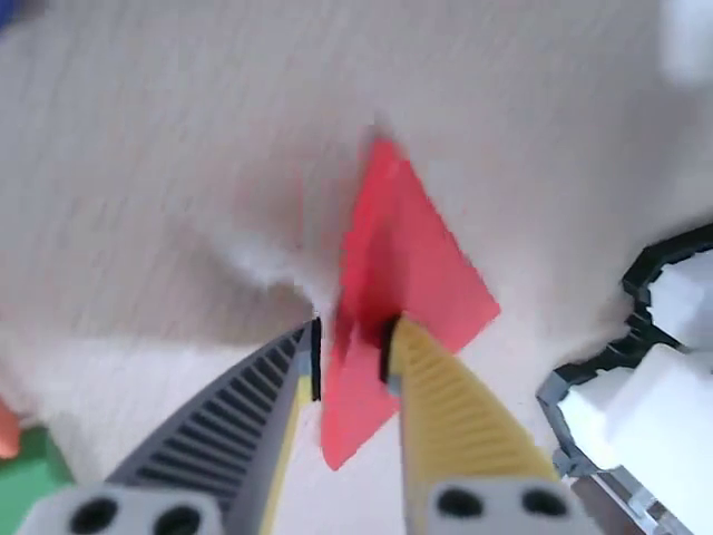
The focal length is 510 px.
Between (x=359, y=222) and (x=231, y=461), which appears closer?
(x=231, y=461)

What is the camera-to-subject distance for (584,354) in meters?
0.222

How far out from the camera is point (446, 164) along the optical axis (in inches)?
4.80

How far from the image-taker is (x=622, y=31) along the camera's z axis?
125mm

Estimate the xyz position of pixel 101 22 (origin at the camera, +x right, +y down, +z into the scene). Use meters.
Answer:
(-0.037, -0.036, 0.077)

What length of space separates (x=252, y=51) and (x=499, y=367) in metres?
0.149

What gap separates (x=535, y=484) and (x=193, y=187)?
7.7 cm

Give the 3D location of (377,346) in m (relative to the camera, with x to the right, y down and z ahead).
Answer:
(0.010, 0.025, 0.147)

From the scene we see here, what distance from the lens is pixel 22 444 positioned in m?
0.106

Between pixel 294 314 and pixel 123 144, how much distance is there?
2.25 inches

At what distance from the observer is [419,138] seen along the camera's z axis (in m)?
0.114

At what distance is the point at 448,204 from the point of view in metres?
0.130

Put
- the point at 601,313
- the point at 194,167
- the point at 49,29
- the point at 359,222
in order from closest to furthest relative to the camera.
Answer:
the point at 49,29, the point at 194,167, the point at 359,222, the point at 601,313

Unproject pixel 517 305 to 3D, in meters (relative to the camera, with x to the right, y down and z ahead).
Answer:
(0.059, 0.015, 0.174)

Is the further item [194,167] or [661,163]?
[661,163]

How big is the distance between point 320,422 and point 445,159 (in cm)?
8.7

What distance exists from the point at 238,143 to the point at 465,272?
0.080 m

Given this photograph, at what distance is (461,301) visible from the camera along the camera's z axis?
15.5 cm

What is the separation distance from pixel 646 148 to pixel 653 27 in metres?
0.040

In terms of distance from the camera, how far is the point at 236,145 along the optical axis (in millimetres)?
96

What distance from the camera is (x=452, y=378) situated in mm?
105

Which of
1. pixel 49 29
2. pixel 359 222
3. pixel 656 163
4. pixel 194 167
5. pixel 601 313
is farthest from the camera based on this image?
pixel 601 313
